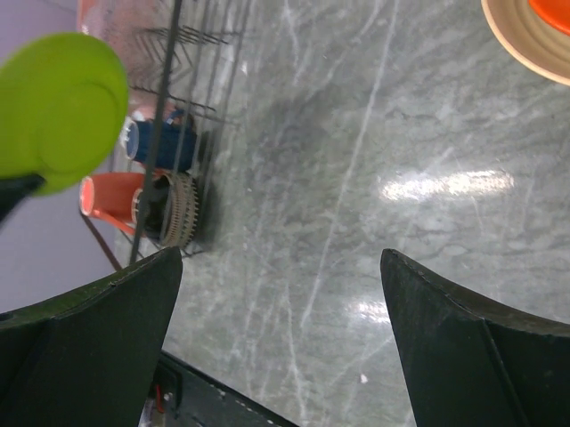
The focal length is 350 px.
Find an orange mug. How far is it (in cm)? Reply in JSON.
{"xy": [105, 193], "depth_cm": 49.6}
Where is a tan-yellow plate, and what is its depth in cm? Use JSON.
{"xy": [529, 39], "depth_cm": 20.8}
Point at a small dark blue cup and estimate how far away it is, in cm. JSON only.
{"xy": [139, 135], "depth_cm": 43.3}
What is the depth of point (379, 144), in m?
0.303
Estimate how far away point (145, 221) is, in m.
0.458
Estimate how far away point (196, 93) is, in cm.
54.1
